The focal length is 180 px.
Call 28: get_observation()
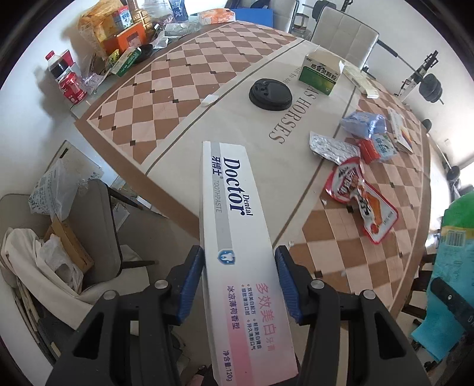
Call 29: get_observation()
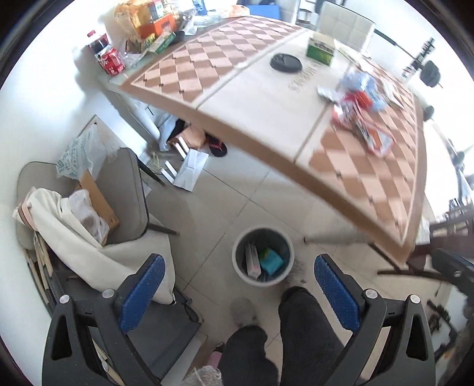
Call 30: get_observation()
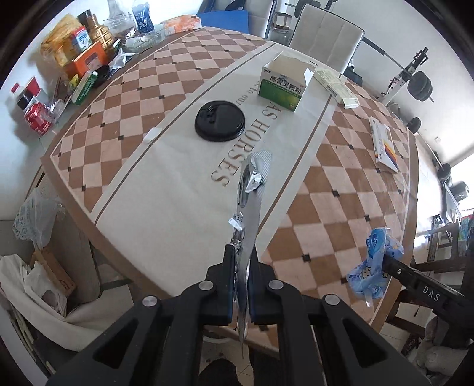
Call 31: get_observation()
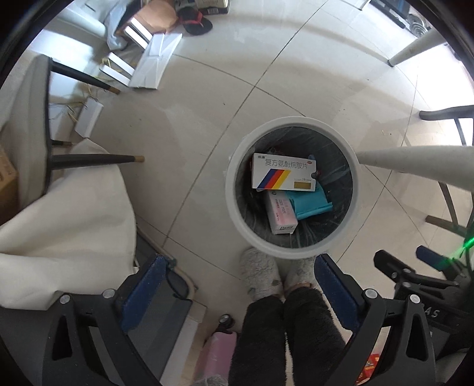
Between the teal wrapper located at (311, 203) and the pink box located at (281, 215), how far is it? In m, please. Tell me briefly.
roughly 0.070 metres
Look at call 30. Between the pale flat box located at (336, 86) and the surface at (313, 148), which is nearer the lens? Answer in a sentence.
The closer one is the surface at (313, 148).
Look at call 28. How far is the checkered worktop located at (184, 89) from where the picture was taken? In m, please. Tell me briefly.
0.326 metres from the camera.
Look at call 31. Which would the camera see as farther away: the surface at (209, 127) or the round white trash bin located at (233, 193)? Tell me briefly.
Looks like the surface at (209, 127).
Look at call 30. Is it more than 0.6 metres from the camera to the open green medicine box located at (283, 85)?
Nope
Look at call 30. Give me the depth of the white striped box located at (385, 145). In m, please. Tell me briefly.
0.406 metres, roughly.
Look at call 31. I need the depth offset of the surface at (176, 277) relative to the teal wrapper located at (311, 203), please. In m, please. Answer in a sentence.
The surface at (176, 277) is 0.244 metres farther back.
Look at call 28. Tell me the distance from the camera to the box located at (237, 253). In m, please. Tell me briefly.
Maybe 0.110 metres.
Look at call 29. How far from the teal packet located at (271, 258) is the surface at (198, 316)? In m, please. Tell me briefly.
0.524 metres
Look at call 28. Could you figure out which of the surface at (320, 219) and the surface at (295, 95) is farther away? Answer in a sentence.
The surface at (295, 95) is farther.
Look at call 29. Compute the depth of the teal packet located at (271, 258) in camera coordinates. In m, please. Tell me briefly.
Close to 0.789 metres.
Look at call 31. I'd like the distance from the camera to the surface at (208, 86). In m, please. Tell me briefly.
Roughly 0.534 metres from the viewpoint.
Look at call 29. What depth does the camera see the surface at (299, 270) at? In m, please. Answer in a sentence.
It's 0.933 metres away.
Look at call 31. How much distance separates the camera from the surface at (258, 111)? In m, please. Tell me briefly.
Approximately 0.543 metres.
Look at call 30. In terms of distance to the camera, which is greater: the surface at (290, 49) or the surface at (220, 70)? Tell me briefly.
The surface at (290, 49).
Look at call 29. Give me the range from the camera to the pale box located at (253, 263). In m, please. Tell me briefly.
Roughly 0.739 metres.
